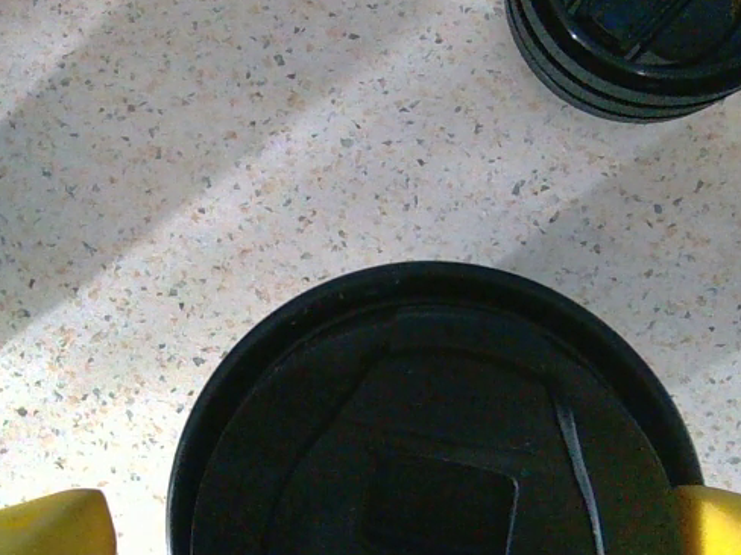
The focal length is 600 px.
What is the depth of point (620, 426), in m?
0.086
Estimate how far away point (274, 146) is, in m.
0.216
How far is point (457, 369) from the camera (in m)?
0.088
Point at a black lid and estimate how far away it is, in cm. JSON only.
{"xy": [431, 475], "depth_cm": 8.8}
